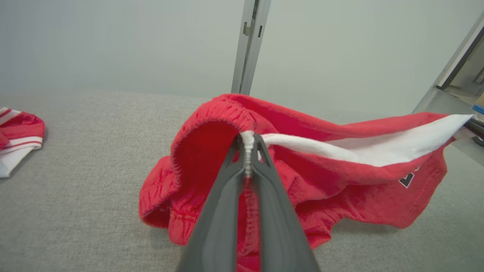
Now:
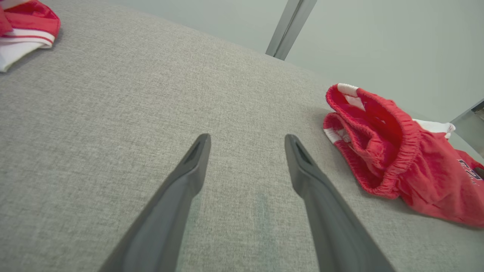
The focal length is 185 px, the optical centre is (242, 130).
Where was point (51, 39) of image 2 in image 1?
[40, 141]
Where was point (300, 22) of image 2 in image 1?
[251, 62]
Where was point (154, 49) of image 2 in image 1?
[124, 126]
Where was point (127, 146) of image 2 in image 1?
[110, 213]
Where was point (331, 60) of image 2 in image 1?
[287, 85]
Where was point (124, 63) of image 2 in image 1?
[100, 145]
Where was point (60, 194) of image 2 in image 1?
[65, 260]
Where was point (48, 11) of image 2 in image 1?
[34, 118]
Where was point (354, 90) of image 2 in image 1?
moved
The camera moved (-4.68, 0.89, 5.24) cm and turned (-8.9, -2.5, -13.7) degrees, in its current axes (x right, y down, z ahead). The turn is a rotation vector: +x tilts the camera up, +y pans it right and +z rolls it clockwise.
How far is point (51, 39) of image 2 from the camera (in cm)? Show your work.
In image 1: (40, 141)
Lens distortion: too large to triangulate
Depth ≈ 15.9 cm
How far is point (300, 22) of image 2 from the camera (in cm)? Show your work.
In image 1: (251, 62)
Lens distortion: small
Corrected for the turn = (251, 62) rotated by (8.9, 2.5, 13.7) degrees = (281, 32)
Parallax in x = 281 − 300 = -19 px
Pixels from centre = 281 − 242 = 39 px
Depth = (focal length × move right − pixels from centre × move ahead) ÷ parallax = (185 × (-4.68) − 39 × 5.24) ÷ (-19) = (-865.8 − 204.36) ÷ (-19) = -1070.16 ÷ (-19) = 56.3 cm
